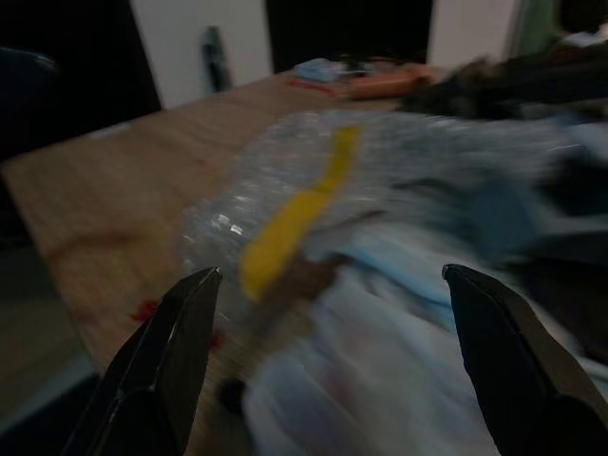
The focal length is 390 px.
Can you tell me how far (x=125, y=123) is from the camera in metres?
0.60

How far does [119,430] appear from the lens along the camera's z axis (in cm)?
6.7

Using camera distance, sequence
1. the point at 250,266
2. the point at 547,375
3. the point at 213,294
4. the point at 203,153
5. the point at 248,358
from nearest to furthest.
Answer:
the point at 547,375 < the point at 213,294 < the point at 250,266 < the point at 248,358 < the point at 203,153

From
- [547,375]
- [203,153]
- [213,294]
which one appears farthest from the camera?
[203,153]

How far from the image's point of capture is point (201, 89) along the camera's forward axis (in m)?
0.94

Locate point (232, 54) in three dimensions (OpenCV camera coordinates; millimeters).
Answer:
(-179, -420, 956)

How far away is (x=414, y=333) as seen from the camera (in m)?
0.13

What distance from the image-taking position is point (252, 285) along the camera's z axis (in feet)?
0.47

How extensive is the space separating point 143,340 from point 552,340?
80 mm

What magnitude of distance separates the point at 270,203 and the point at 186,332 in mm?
99

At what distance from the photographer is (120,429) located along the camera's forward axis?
0.07 m

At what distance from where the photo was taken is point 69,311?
0.27 metres

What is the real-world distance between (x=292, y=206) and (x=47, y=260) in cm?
25.7

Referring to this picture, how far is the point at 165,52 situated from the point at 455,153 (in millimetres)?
871

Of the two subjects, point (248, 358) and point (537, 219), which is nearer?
point (537, 219)

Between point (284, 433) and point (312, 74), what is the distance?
2.250 feet

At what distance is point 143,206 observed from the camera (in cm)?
36.9

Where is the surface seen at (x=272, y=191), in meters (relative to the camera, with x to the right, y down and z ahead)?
(-0.015, -0.015, 0.182)

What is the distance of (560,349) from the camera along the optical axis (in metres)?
0.07

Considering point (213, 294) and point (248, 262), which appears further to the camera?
point (248, 262)

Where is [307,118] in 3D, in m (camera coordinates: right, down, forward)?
(0.002, -0.061, 0.225)

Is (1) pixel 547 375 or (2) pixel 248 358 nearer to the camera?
(1) pixel 547 375

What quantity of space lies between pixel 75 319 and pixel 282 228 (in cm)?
18.9
